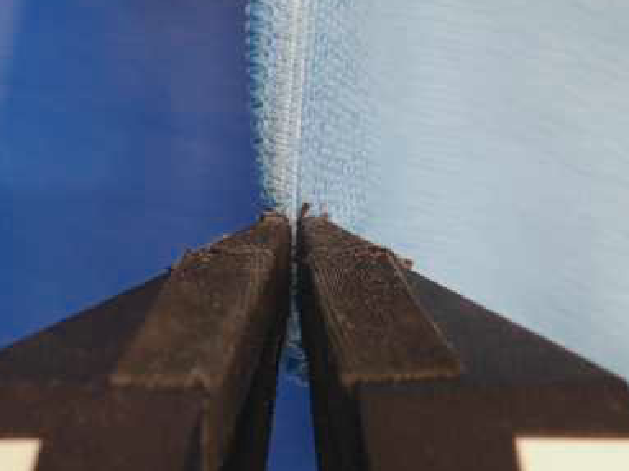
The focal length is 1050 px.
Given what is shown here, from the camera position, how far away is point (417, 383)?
0.10 metres

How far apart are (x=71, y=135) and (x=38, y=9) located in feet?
0.10

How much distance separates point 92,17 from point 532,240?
0.343 ft

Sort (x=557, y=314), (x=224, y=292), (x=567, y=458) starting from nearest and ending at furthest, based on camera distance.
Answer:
(x=567, y=458) < (x=224, y=292) < (x=557, y=314)

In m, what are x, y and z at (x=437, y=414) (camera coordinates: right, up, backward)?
(0.011, -0.015, -0.091)

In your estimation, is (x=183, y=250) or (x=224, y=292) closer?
(x=224, y=292)

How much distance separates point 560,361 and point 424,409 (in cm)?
1.7

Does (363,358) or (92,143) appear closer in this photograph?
(363,358)

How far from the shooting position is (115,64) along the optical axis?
0.22m

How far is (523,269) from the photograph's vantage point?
0.21 metres

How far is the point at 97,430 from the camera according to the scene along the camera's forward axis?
0.08m

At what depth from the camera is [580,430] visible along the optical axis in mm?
88

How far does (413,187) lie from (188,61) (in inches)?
2.17

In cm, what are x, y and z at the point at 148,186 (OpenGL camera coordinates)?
(-3.5, 1.0, -21.7)

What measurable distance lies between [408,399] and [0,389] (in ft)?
0.12

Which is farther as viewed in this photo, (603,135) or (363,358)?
(603,135)

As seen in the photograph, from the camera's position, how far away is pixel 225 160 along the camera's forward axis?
21.6cm

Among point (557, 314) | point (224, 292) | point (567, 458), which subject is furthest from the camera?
point (557, 314)

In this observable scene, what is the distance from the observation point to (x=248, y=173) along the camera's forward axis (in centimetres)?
21.5

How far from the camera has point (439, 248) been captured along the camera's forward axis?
0.21 meters

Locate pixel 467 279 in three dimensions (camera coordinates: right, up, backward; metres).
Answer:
(0.030, -0.009, -0.208)

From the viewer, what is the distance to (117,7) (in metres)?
0.22
